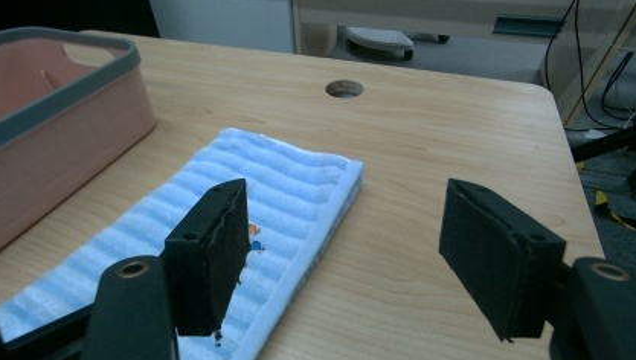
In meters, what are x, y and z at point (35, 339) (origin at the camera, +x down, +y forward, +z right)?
(0.027, 0.056, -0.048)

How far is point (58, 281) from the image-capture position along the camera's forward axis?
0.212 meters

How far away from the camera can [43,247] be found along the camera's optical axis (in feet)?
0.842

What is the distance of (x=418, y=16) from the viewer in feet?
4.212

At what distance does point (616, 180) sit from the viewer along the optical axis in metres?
1.120

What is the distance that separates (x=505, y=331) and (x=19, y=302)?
0.866 ft

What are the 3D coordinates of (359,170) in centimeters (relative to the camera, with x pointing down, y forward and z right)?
(-0.8, 27.5, 3.4)

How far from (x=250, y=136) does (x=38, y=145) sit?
16.7 cm

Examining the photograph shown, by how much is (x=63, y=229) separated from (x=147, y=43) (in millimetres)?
421

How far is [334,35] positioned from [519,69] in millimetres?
1005

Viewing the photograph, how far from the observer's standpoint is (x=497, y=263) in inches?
2.87

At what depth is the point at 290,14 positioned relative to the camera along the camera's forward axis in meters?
1.405

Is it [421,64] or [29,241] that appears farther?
[421,64]

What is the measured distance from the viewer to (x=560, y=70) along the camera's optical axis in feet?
4.327

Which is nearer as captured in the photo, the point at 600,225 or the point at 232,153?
the point at 232,153

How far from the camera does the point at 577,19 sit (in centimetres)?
108.9

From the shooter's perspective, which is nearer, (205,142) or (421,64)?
(205,142)
